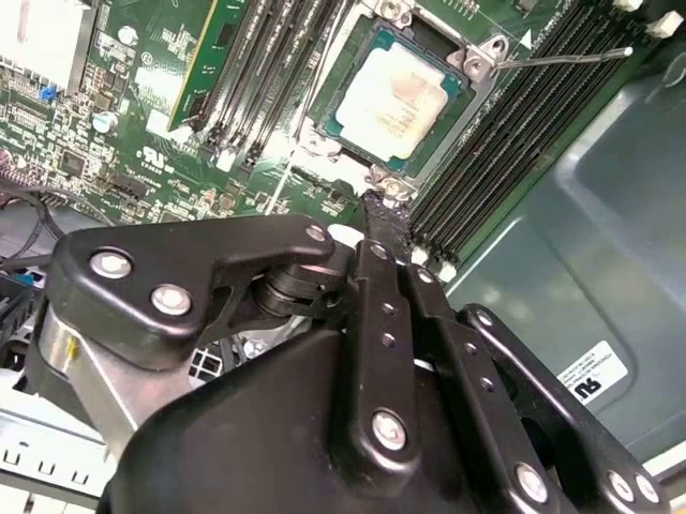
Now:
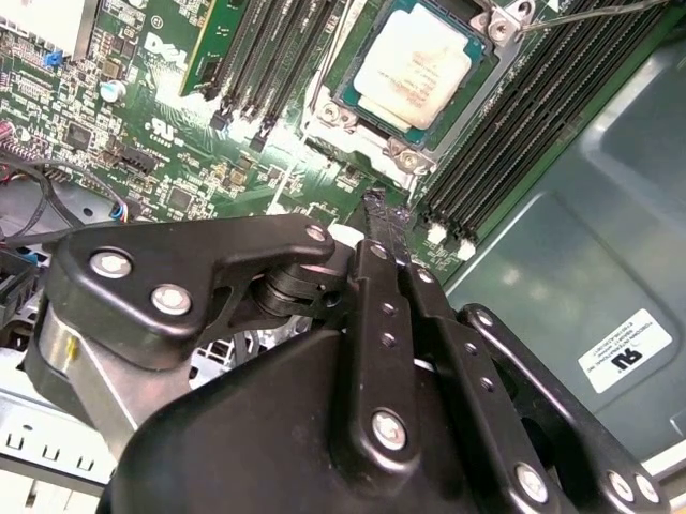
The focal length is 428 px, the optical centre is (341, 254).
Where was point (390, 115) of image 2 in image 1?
[372, 145]
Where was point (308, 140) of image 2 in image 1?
[293, 168]
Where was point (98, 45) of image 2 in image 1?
[90, 79]
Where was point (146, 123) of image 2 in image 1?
[137, 151]
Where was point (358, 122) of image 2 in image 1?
[341, 151]
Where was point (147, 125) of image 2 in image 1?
[138, 153]
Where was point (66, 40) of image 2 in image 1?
[60, 74]
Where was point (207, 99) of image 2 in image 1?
[195, 130]
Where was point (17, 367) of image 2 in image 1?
[13, 387]
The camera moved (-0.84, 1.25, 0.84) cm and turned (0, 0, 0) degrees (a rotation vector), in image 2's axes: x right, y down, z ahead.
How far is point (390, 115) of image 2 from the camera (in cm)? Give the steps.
Same point in image 1: (372, 145)
Lens distortion: small
Without the rotation = (372, 145) rotated by (0, 0, 0) degrees = (372, 145)
Disparity in y = 145 − 115 = 30 px
Pixels from centre = 145 − 254 = -109 px
Depth = (focal length × move down − pixels from centre × move ahead) ÷ disparity = (428 × 1.25 − (-109) × 0.84) ÷ 30 = (535 − (-91.56)) ÷ 30 = 626.56 ÷ 30 = 20.9 cm
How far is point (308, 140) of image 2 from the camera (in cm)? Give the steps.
Same point in image 1: (293, 168)
Lens distortion: small
Without the rotation = (293, 168) rotated by (0, 0, 0) degrees = (293, 168)
Disparity in y = 168 − 140 = 28 px
Pixels from centre = 168 − 254 = -86 px
Depth = (focal length × move down − pixels from centre × move ahead) ÷ disparity = (428 × 1.25 − (-86) × 0.84) ÷ 28 = (535 − (-72.24)) ÷ 28 = 607.24 ÷ 28 = 21.7 cm
